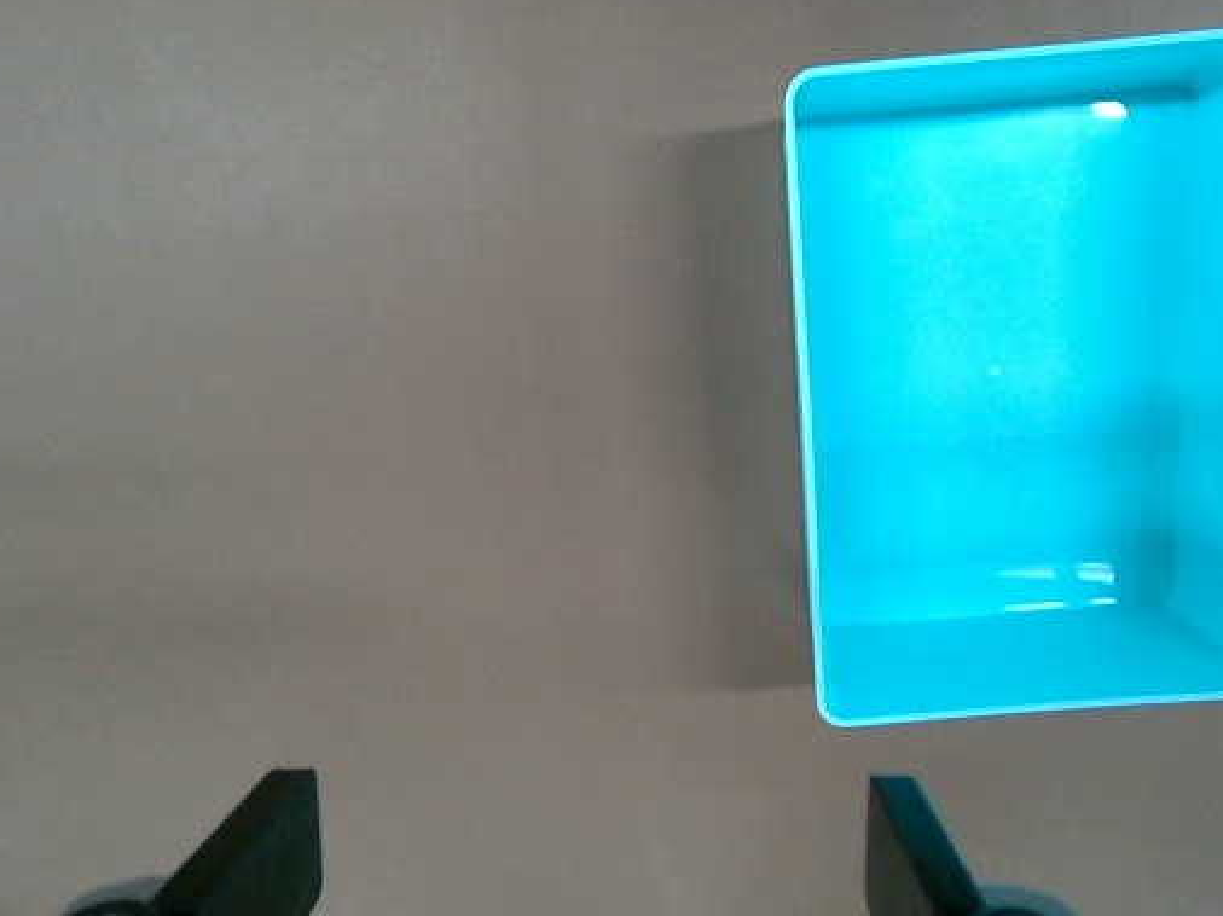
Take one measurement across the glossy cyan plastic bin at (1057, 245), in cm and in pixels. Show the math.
Physical size ≈ 31.9 cm
Edge pixels: (1060, 46), (1095, 704)
Apparent size = √((1095 − 1060)² + (704 − 46)²) = 659 px
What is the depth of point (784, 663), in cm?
58.3
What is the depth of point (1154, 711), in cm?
58.4
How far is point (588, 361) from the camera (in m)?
0.543
